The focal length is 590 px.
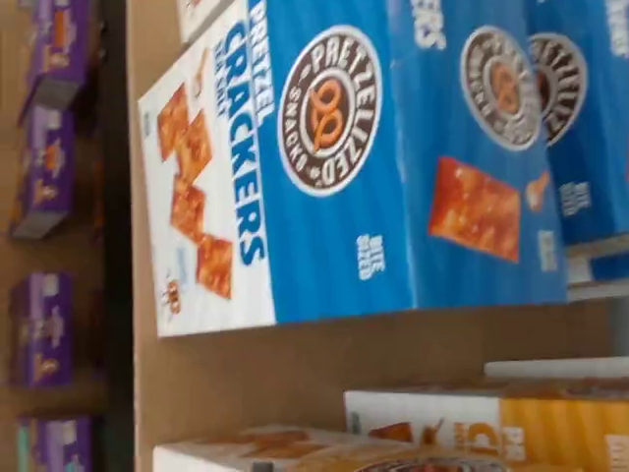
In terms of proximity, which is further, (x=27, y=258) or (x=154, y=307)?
(x=27, y=258)

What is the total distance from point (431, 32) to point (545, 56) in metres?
0.114

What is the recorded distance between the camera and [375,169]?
0.592 feet

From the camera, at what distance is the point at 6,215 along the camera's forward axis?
902 mm

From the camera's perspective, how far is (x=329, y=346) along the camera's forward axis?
15.68 inches

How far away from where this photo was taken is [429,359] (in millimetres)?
448

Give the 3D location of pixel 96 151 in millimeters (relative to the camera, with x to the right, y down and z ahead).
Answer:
(-374, -156, 985)

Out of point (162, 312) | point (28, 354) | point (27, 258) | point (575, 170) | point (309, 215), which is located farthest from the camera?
point (27, 258)

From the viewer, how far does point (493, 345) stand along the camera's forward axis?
19.36 inches

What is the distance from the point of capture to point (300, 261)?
0.212 metres

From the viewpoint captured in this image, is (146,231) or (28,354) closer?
(146,231)

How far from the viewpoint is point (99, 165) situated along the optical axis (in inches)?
36.60

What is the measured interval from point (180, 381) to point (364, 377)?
13.2 centimetres

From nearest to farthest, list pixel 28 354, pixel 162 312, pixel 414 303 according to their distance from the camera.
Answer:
pixel 414 303, pixel 162 312, pixel 28 354

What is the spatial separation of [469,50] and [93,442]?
81.9 cm

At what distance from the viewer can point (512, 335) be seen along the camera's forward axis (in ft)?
1.670

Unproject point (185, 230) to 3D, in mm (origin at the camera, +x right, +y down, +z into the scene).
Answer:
(-69, -8, 296)

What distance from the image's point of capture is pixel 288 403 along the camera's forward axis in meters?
0.372

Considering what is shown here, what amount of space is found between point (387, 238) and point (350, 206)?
0.069 feet

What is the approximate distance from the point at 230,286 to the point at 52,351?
548 mm

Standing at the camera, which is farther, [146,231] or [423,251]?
[146,231]

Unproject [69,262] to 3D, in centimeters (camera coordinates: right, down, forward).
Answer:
(-39.7, 2.4, 93.3)

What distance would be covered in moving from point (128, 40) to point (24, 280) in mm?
502
